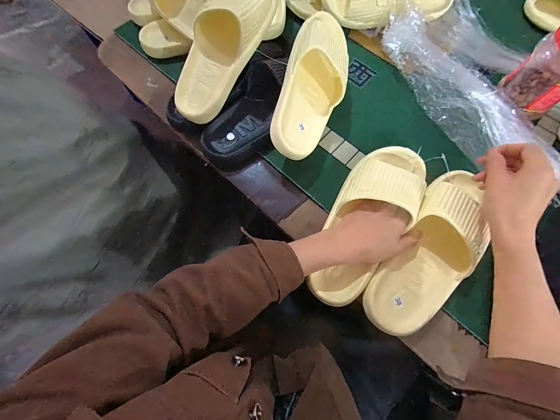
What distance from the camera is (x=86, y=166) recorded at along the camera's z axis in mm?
441

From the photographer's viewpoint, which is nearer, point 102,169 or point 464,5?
point 102,169

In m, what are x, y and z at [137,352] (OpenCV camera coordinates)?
(-0.128, 0.128, 0.226)

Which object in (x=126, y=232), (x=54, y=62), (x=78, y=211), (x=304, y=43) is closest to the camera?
(x=304, y=43)

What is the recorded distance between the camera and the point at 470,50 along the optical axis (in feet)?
1.666

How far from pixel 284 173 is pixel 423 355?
328 millimetres

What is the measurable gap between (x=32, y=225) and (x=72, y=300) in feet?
0.529

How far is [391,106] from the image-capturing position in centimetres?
46.2

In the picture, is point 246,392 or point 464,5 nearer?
point 246,392

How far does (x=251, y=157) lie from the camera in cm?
42.2

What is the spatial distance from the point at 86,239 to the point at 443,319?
1.913 ft

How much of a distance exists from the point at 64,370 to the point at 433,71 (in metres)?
0.658

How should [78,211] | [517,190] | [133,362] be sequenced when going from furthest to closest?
1. [78,211]
2. [517,190]
3. [133,362]

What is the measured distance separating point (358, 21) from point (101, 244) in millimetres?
655

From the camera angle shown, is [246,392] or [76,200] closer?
[246,392]

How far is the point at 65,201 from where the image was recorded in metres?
0.423

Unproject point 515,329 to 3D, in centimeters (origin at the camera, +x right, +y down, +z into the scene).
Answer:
(23.6, 12.0, 25.2)

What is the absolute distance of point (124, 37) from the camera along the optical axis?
51.1 centimetres

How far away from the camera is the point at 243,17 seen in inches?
13.65

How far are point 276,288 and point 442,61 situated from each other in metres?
0.516

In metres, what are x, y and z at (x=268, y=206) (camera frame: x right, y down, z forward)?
(-0.019, -0.005, 0.401)

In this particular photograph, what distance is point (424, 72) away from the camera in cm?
47.4

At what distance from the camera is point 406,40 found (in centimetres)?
46.2
